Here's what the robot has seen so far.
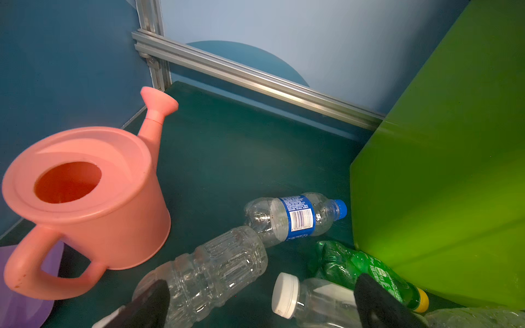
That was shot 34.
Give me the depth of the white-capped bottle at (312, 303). 18.9 centimeters
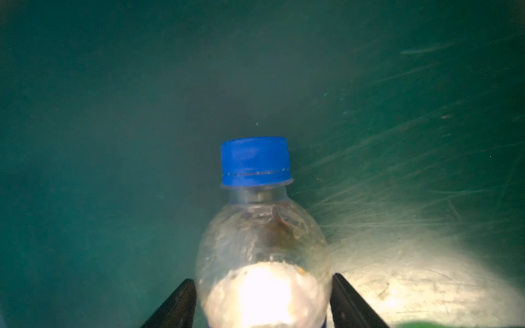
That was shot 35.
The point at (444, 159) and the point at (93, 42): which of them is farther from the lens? the point at (93, 42)
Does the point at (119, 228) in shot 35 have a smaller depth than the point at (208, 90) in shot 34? yep
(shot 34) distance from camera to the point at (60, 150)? 15.0 centimeters
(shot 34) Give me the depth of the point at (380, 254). 25.4 centimeters
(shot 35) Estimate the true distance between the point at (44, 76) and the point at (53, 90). 1.2 centimeters
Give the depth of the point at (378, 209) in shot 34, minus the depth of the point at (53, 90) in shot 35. 13.2 centimeters
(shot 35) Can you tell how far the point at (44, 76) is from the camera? 13.6 centimeters
